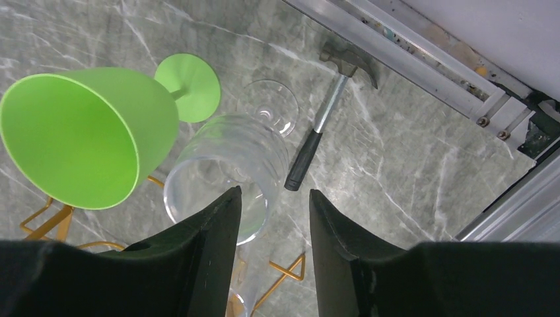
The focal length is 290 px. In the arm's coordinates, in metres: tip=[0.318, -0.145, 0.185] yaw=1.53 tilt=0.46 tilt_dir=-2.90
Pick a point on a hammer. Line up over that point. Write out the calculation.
Hammer: at (317, 132)
Going straight down, the gripper lands at: (303, 106)
Offset right in the picture ≈ 0.018 m
Offset up in the picture ≈ -0.024 m
Picture right, in the arm's axes = (cos(yaw), sin(yaw)) = (cos(1.53), sin(1.53)) = (0.041, 0.999)
Picture up, in the arm's axes = (-sin(yaw), cos(yaw)) = (-0.999, 0.041)
Move = offset right * picture right + offset up * picture up = 0.018 * (0.041, 0.999) + (-0.024) * (-0.999, 0.041) = (0.025, 0.017) m
New position = tip + move = (0.318, -0.145) + (0.025, 0.017) = (0.343, -0.128) m
Distance to move = sqrt(0.025^2 + 0.017^2) = 0.030 m
Lined up before moving (within 0.02 m)? 0.030 >= 0.02, so no
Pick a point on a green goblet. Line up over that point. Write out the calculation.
Green goblet: at (86, 132)
Going straight down, the gripper lands at: (303, 106)
Offset right in the picture ≈ -0.142 m
Offset up in the picture ≈ 0.012 m (measured parallel to the ground, though from here the point appears below the landing spot)
Picture right, in the arm's axes = (cos(yaw), sin(yaw)) = (cos(1.53), sin(1.53)) = (0.041, 0.999)
Picture up, in the arm's axes = (-sin(yaw), cos(yaw)) = (-0.999, 0.041)
Move = offset right * picture right + offset up * picture up = -0.142 * (0.041, 0.999) + 0.012 * (-0.999, 0.041) = (-0.018, -0.141) m
New position = tip + move = (0.318, -0.145) + (-0.018, -0.141) = (0.300, -0.286) m
Distance to move = sqrt((-0.018)^2 + (-0.141)^2) = 0.142 m
Lined up before moving (within 0.02 m)? 0.142 >= 0.02, so no
